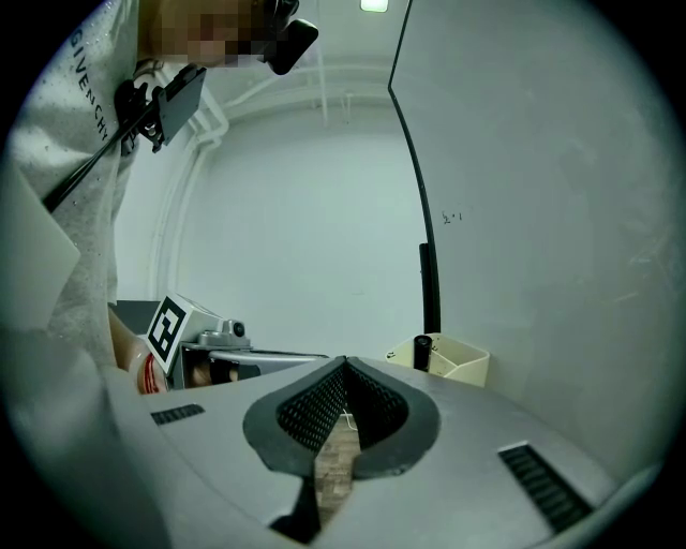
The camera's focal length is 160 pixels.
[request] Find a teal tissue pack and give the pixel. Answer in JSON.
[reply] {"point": null}
[request] At which pixel can you see the whiteboard marker, and how far away, in centimeters? Answer in JSON.
[reply] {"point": [421, 351], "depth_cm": 13}
[request] What's the distance between the point at (226,372) and the point at (267,195) (centimeters)? A rough figure will do. Answer in JSON.
[reply] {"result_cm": 187}
[request] What distance is the point at (345,255) from the camera at (centimeters)? A rough figure will do. Answer in JSON.
[reply] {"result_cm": 151}
